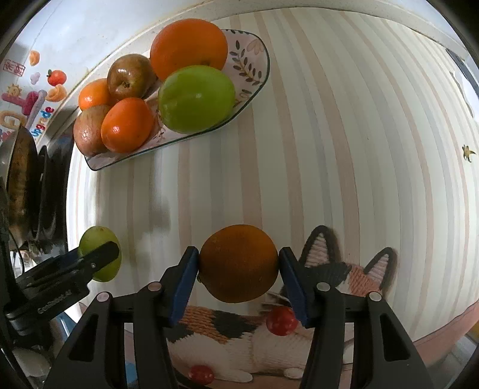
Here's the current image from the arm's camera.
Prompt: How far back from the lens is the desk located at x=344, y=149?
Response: 13.3 centimeters

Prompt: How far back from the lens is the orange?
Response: 9.3 centimeters

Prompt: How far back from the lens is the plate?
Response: 14.2 centimeters

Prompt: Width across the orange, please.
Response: 4.5 centimeters

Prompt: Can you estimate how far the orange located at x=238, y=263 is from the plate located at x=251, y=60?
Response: 18.0 centimeters

